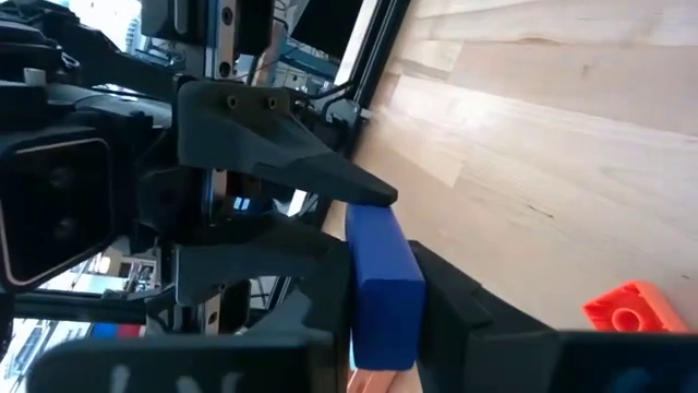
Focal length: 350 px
Operator: In this image, is pixel (575, 224) over 90mm away from the camera?
Robot: yes
Operator: Is pixel (694, 92) less than 100mm from the camera?
Robot: no
Operator: How much distance separates the camera from pixel (575, 200)?
Robot: 231mm
Operator: Please report the distance between the lens and pixel (536, 283).
Robot: 241mm
Operator: Tell me the distance from the viewpoint to pixel (420, 75).
Robot: 423mm
Operator: how far away is pixel (243, 268) from the camera in this shot
Robot: 148mm
Operator: Give me the depth of pixel (432, 64).
Robot: 406mm
